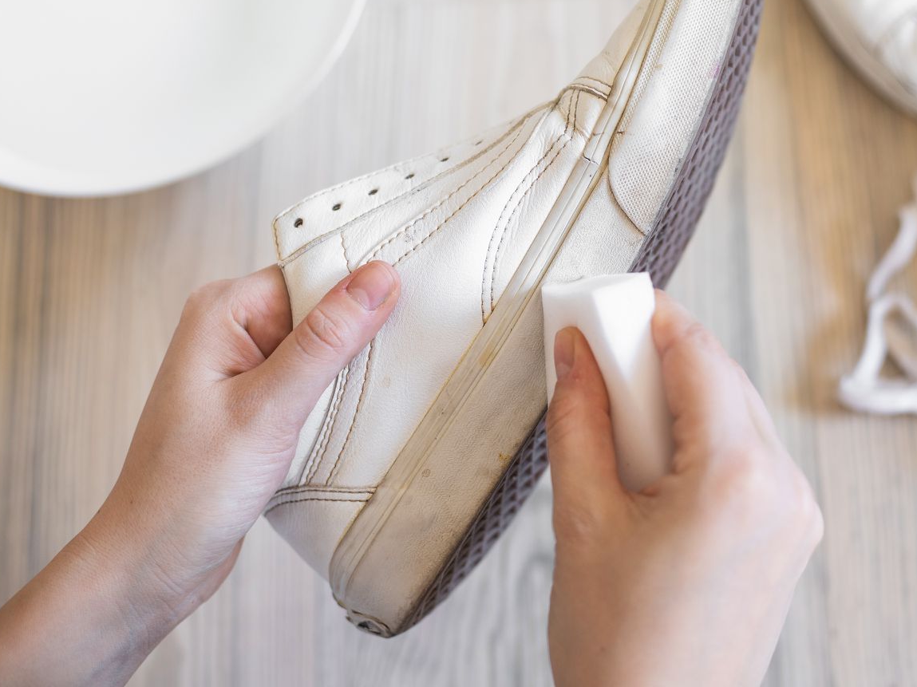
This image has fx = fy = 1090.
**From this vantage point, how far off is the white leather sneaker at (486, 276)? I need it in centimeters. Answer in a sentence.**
Relative to the camera, the white leather sneaker at (486, 276) sits at a depth of 36.9 cm.

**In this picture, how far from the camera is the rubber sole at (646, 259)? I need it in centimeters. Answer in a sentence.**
In camera coordinates, the rubber sole at (646, 259) has a depth of 38.8 cm.

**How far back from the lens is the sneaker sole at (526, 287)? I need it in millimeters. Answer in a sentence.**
Looking through the camera, the sneaker sole at (526, 287) is about 366 mm away.

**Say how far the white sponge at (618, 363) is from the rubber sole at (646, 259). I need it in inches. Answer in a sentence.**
The rubber sole at (646, 259) lies at a distance from the white sponge at (618, 363) of about 2.7 in.

